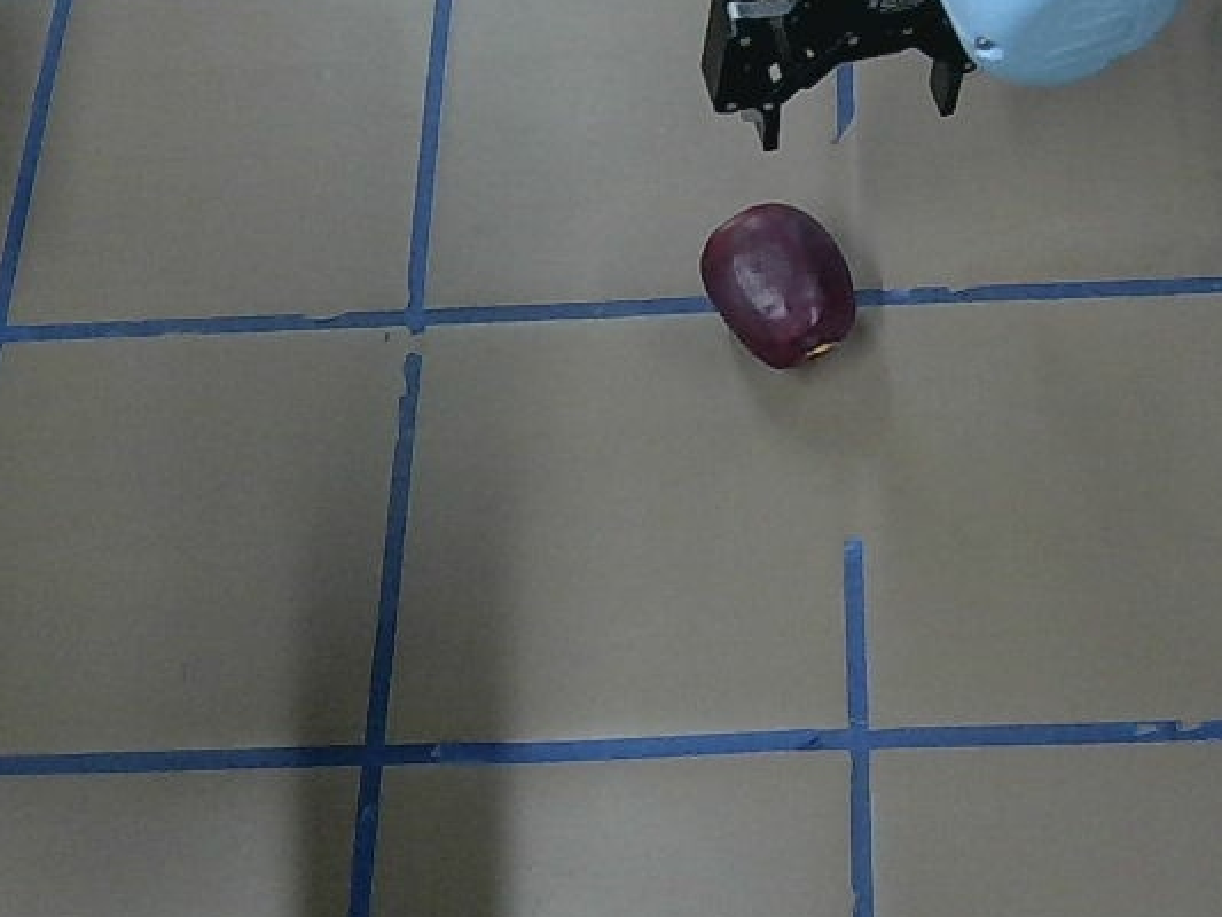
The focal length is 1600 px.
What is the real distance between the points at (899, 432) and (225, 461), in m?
0.364
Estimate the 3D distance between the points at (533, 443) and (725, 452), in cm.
10.5
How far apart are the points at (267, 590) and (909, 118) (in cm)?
43.8
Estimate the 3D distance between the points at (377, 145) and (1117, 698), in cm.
52.3
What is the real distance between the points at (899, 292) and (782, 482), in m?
0.127
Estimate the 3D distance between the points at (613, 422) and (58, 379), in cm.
31.6
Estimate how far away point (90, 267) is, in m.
0.915
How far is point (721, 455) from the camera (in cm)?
85.1
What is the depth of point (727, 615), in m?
0.811
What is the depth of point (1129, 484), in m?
0.832
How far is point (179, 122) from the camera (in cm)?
95.5
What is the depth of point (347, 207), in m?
0.927
